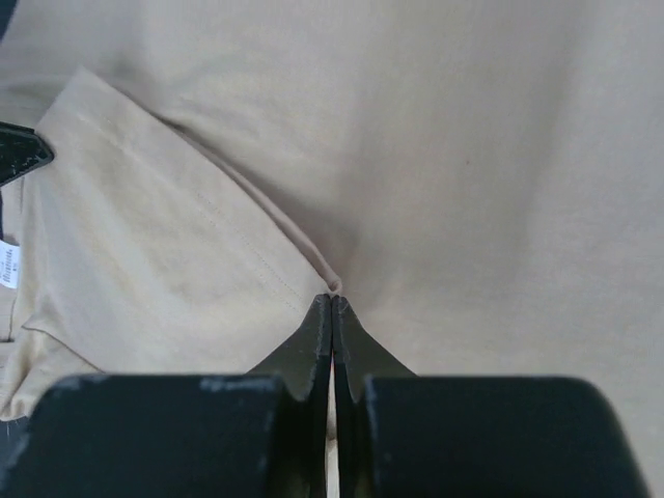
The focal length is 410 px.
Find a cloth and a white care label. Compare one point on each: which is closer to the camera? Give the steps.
Cloth: pixel (462, 149), depth ≈ 15.9 cm
White care label: pixel (10, 253), depth ≈ 24.2 cm
Depths: 15.9 < 24.2
Closer: cloth
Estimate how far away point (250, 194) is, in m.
0.191
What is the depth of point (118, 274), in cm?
21.4
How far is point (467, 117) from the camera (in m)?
0.157
